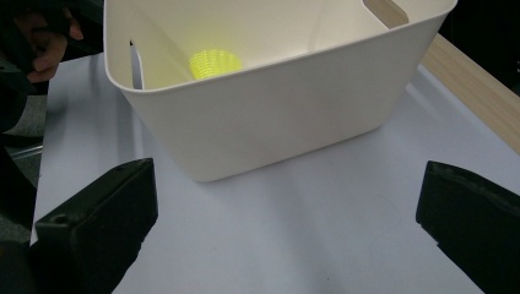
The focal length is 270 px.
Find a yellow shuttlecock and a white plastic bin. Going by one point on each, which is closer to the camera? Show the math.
Yellow shuttlecock: at (211, 63), depth ≈ 31.0 cm
White plastic bin: at (314, 90), depth ≈ 20.1 cm
Compare the depths: 20.1 < 31.0
Closer to the camera: white plastic bin
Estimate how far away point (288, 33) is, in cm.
36.4
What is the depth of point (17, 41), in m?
0.265
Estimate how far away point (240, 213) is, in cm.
26.5
